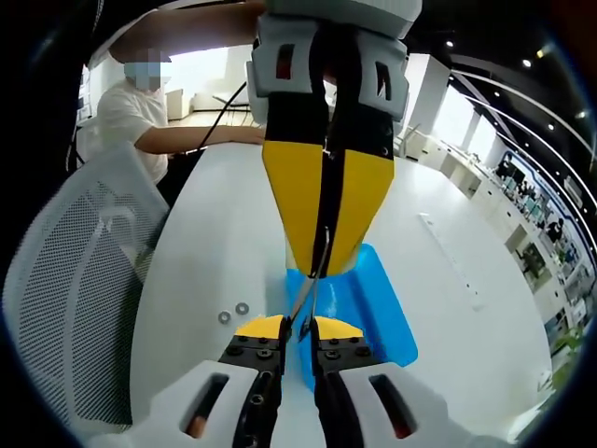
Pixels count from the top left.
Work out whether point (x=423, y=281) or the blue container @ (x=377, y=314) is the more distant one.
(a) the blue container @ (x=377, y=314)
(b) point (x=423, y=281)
b
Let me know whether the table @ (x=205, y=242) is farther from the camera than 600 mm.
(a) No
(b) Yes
a
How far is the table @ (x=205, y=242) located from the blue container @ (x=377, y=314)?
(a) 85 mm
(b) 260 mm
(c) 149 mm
b
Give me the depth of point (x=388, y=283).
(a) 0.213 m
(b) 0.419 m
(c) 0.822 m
a
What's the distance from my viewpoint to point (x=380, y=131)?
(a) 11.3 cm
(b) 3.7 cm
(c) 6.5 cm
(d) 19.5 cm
c
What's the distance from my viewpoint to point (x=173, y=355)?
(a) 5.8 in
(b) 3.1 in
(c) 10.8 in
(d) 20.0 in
a
